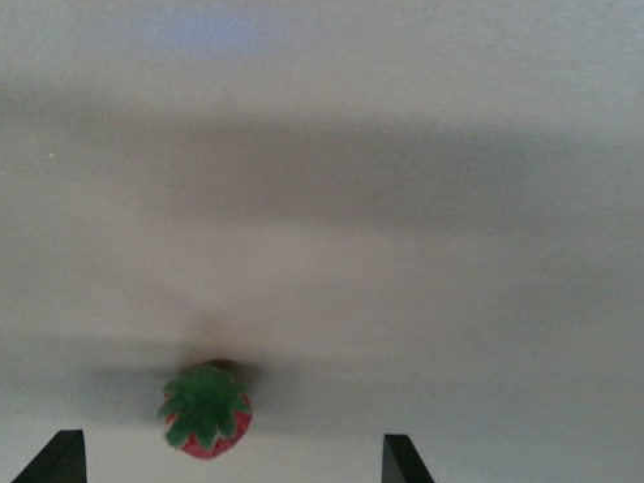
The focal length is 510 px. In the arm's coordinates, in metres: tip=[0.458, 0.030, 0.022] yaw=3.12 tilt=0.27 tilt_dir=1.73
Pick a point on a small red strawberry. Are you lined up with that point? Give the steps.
Small red strawberry: at (206, 410)
Spot straight below the gripper: (238, 432)
Offset right in the picture ≈ -0.010 m
Offset up in the picture ≈ 0.008 m
Picture right, in the arm's axes = (cos(yaw), sin(yaw)) = (cos(3.12), sin(3.12)) = (-1.000, 0.022)
Picture up, in the arm's axes = (-sin(yaw), cos(yaw)) = (-0.022, -1.000)
Move = offset right × picture right + offset up × picture up = -0.010 × (-1.000, 0.022) + 0.008 × (-0.022, -1.000) = (0.010, -0.008) m
Goal = tip + move = (0.458, 0.030) + (0.010, -0.008) = (0.468, 0.022) m
Distance to move = √(0.010² + (-0.008)²) = 0.013 m
Lined up (within 0.02 m)? 0.013 < 0.02, so yes
